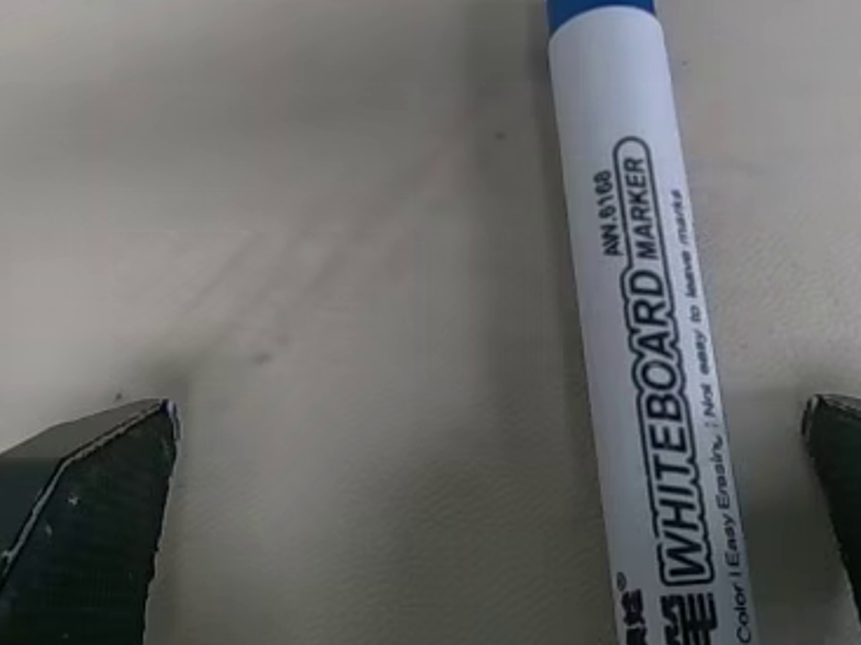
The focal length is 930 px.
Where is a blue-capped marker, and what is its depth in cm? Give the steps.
Location: (674, 463)
Edge pixels: (596, 450), (726, 430)
Size in the image = √((726 - 596)² + (450 - 430)²) = 132 px
Real size ≈ 1.4 cm
Distance from the camera = focal length · real size / size in the image = 930 · 1.4 / 132 = 9.9 cm
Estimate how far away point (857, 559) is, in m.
0.086
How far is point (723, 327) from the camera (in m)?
0.111
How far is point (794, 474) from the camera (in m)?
0.104
